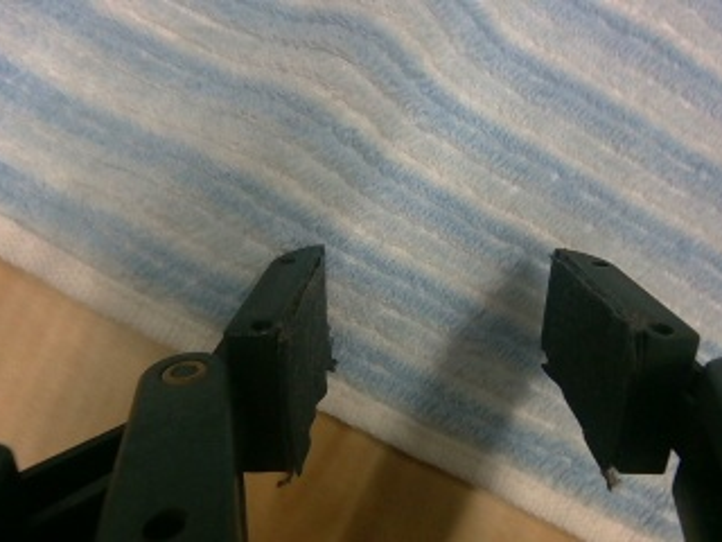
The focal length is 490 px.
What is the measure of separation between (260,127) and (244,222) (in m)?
0.023

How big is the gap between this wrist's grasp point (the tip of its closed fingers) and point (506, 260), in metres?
0.024

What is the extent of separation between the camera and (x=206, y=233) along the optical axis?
0.119 m

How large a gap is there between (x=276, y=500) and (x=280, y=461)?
0.172 ft

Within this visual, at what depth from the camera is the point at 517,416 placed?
0.399 feet

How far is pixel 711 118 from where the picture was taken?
122mm

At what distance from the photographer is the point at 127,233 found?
0.389 feet

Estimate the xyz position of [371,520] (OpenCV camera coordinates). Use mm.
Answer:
(3, 61, 120)

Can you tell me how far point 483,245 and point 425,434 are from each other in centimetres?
4.9

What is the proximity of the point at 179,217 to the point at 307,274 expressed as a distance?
48 millimetres

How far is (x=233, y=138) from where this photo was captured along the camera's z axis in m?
0.119

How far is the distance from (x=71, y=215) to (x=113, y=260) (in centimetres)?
1.4

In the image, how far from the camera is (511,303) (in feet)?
0.399

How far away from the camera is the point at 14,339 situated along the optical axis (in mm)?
117

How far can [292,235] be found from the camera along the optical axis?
12.0 cm

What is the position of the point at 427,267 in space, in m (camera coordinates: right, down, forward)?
(0.017, -0.001, 0.121)

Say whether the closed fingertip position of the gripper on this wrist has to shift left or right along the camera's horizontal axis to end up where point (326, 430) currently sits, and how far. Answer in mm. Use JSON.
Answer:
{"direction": "left", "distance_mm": 25}

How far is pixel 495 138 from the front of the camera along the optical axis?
12.1 cm

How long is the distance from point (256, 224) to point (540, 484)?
9.6cm

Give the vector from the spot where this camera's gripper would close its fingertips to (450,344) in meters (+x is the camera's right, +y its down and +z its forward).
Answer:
(0.005, 0.011, 0.008)

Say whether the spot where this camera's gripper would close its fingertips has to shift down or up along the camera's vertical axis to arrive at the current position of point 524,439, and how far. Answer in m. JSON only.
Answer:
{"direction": "down", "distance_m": 0.035}

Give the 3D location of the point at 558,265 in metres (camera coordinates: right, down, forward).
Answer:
(0.037, -0.001, 0.091)
